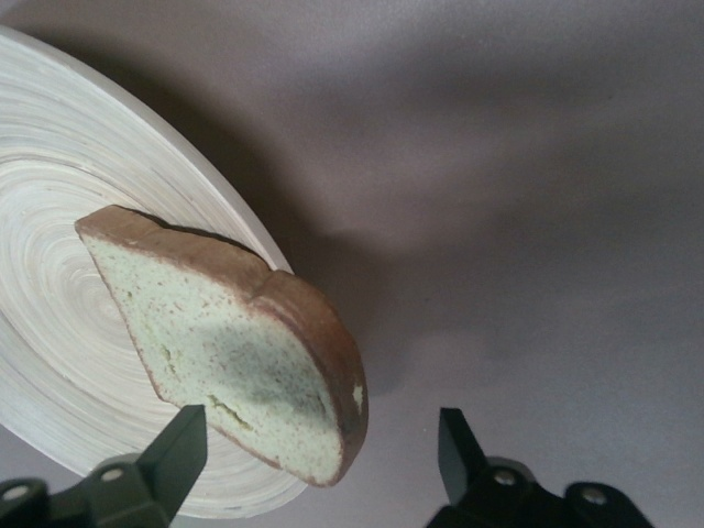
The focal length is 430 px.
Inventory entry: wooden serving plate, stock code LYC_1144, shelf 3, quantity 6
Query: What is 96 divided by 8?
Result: 12
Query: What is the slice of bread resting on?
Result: A pale round plate
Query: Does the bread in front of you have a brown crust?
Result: Yes, the bread has a brown crust.
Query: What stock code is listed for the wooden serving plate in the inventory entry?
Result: LYC_1144
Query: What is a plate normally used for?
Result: It is normally used for holding or serving food.
Query: distance point [534, 380] and the plate seen at [66, 198]
Report lengths in centimeters.
Result: 24.6
